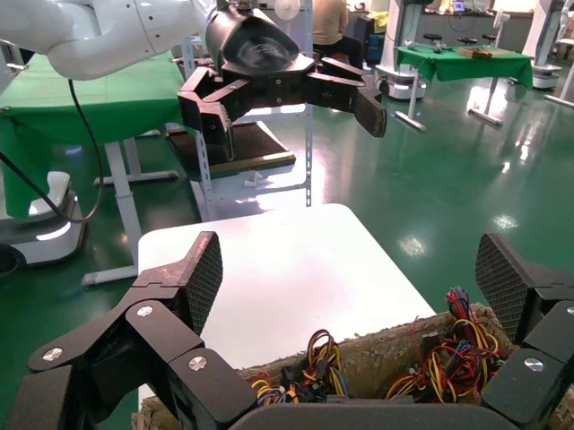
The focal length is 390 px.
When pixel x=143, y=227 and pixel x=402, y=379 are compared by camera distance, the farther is pixel x=143, y=227.
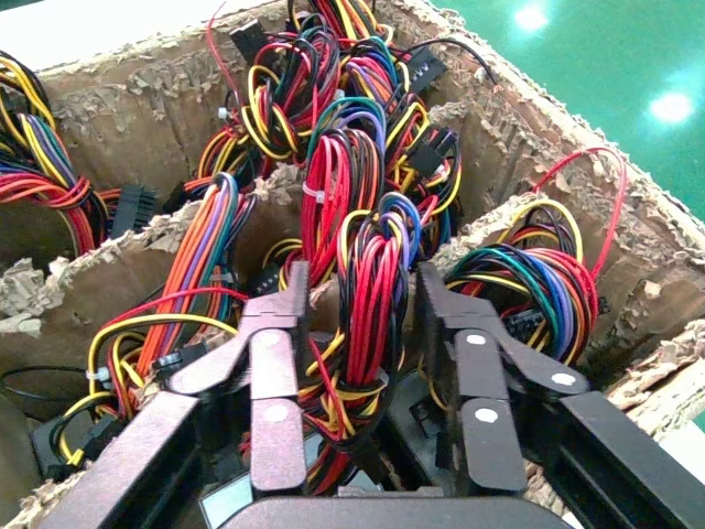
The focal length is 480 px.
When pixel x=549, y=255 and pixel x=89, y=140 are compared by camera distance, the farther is pixel x=89, y=140.
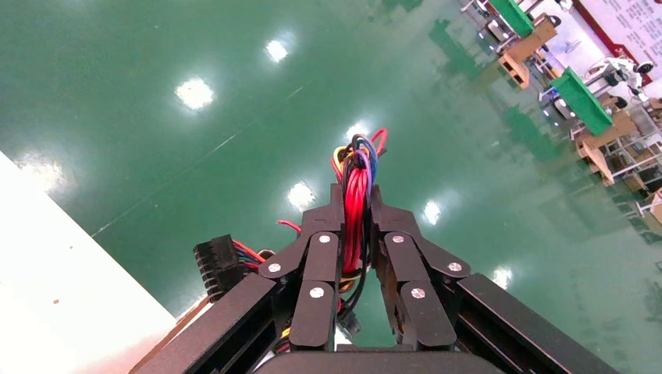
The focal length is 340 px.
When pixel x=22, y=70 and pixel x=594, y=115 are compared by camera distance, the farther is pixel x=594, y=115.
